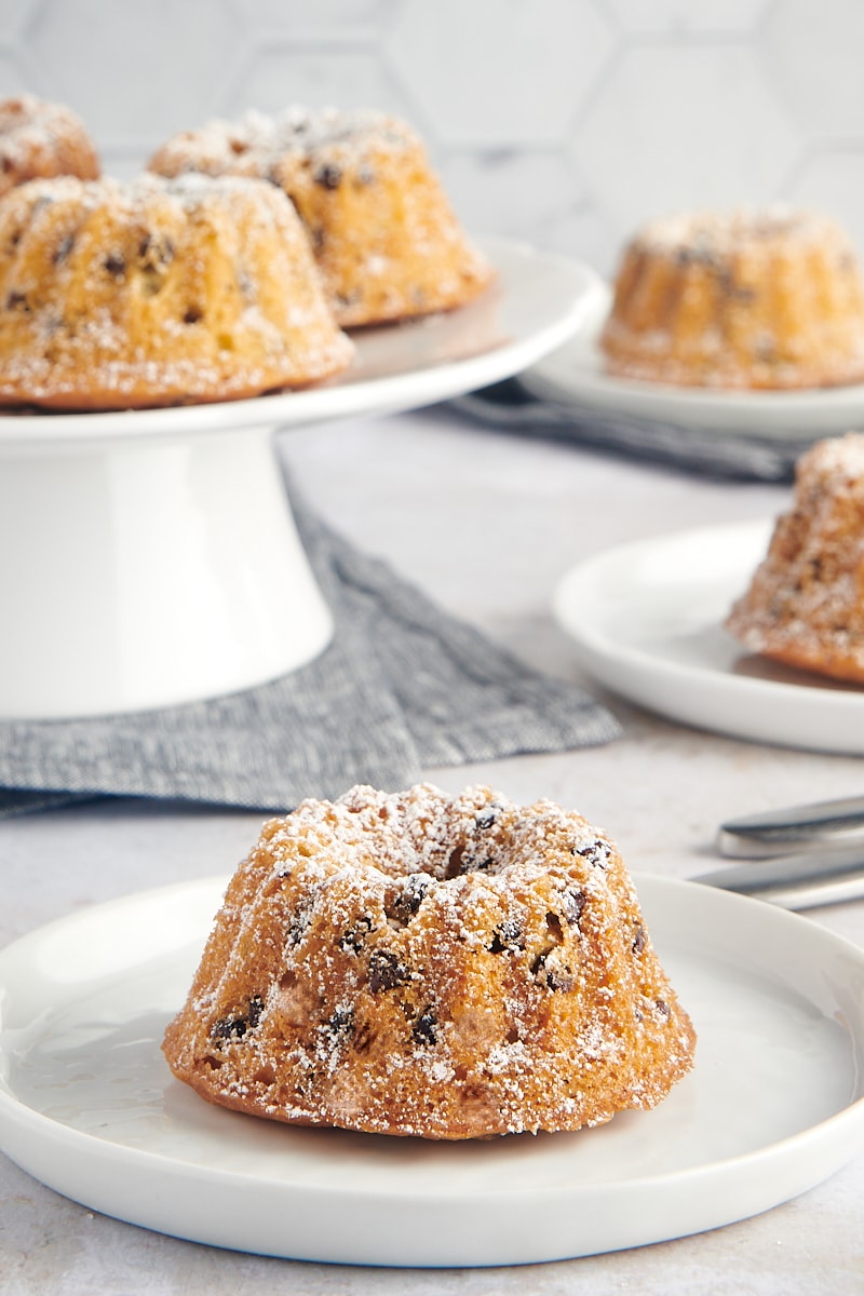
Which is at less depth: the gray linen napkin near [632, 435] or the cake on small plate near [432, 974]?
The cake on small plate.
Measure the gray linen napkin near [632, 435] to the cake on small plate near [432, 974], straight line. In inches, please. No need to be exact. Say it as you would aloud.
Twenty inches.
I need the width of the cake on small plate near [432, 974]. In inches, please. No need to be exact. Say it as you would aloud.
Four inches.
